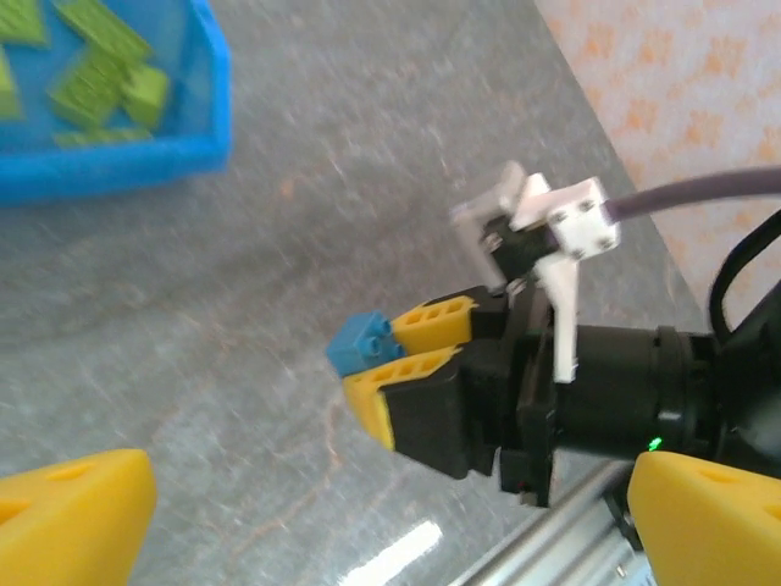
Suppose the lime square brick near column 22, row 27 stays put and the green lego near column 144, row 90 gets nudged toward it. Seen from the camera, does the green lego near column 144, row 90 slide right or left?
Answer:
left
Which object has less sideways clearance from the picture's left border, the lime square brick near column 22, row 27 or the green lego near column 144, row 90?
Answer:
the lime square brick
